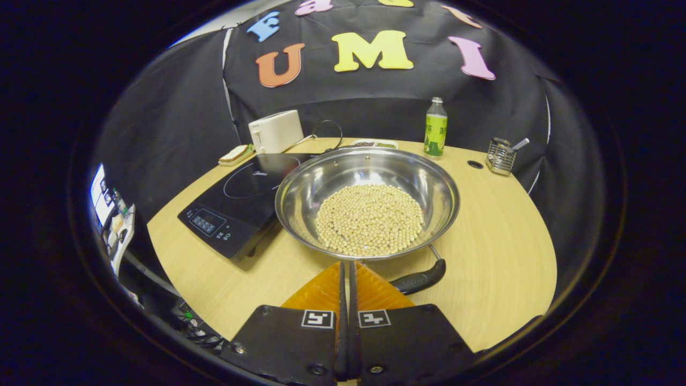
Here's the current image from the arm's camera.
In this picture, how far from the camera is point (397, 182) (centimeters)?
I'd estimate 32.8 centimeters.
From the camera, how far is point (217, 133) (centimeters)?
It's roughly 80.3 centimeters from the lens.
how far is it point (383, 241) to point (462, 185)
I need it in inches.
~10.7 inches
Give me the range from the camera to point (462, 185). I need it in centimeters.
The camera is 34.3 centimeters from point (462, 185).
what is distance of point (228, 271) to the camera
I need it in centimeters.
Around 20.3 centimeters.
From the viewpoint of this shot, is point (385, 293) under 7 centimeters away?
no
